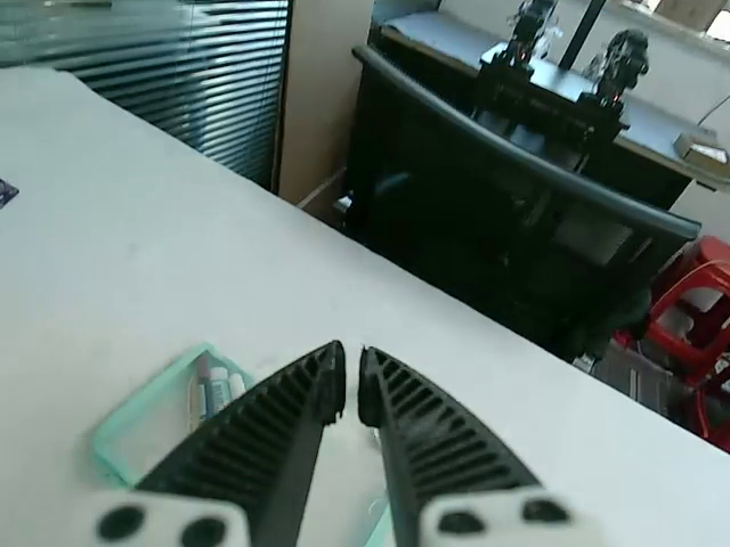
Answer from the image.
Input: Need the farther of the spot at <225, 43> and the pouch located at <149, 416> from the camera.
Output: spot at <225, 43>
